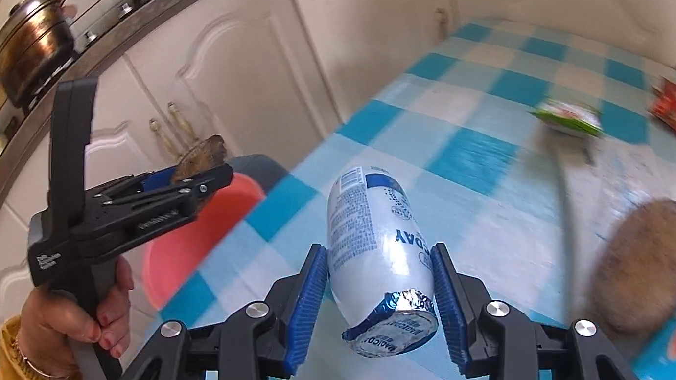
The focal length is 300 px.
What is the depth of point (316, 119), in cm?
84.9
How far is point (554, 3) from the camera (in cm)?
32.4
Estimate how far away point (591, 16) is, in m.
0.299
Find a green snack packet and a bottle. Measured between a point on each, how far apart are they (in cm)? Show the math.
Green snack packet: pixel (571, 118), depth: about 18.4 cm
Bottle: pixel (378, 251), depth: about 10.1 cm
Gap in the image plane: about 15.3 cm
Depth gap = 18.4 - 10.1 = 8.3 cm
Straight-line distance = sqrt(gap in the image plane^2 + depth gap^2) = sqrt(15.3^2 + 8.3^2) = 17.4 cm
